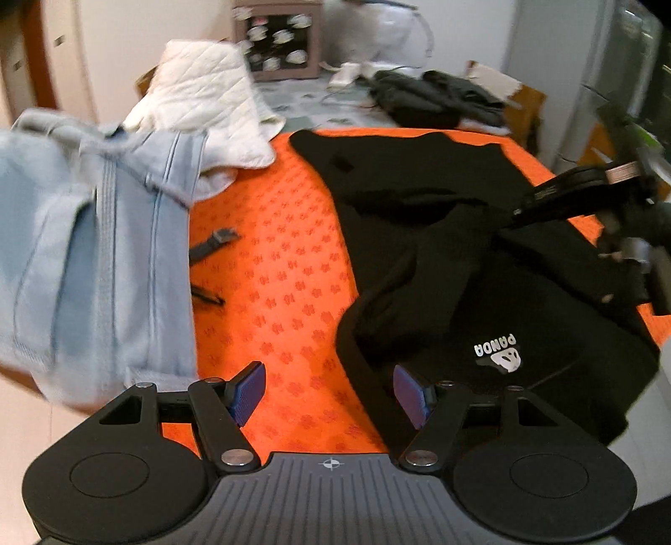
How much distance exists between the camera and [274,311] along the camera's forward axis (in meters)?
0.29

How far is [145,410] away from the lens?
73mm

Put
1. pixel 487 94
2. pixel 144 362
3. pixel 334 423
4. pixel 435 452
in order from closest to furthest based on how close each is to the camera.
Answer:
pixel 435 452 < pixel 144 362 < pixel 334 423 < pixel 487 94

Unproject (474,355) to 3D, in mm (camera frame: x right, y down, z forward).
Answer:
(128, 55, 259)

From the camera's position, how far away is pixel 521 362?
10.08 inches

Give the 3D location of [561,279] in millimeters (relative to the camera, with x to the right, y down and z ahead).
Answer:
(295, -17, 328)

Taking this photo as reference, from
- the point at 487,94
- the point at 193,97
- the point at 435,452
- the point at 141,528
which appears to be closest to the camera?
the point at 141,528

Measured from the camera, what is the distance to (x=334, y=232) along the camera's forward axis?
1.179 ft

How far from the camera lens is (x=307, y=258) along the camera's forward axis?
33.0 centimetres

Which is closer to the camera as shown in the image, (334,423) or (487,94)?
(334,423)

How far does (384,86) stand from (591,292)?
1.827 feet

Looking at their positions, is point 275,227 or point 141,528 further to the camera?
point 275,227

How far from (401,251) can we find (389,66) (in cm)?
76.6

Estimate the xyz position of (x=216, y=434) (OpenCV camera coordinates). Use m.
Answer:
(-0.029, 0.035, 0.069)

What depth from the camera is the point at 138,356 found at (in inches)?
7.13

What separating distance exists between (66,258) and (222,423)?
189mm

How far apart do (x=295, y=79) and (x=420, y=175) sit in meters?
0.69

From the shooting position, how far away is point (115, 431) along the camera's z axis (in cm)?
6.0

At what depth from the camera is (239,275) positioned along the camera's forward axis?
310 millimetres

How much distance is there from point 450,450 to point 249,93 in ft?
2.02

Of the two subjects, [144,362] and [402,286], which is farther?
[402,286]

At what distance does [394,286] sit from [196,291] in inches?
7.22

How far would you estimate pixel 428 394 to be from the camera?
0.10 meters
